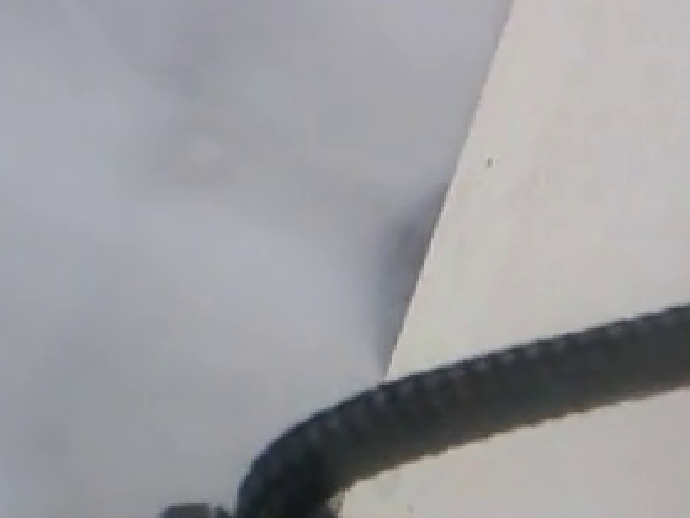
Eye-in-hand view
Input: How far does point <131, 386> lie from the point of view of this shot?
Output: approximately 15.8 in
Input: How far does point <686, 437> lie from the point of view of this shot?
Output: approximately 13.0 in
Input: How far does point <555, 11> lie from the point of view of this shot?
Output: approximately 18.0 in
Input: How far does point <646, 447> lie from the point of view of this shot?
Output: approximately 13.4 in
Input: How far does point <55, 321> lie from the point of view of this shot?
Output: approximately 15.2 in
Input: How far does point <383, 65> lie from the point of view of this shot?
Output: approximately 17.9 in
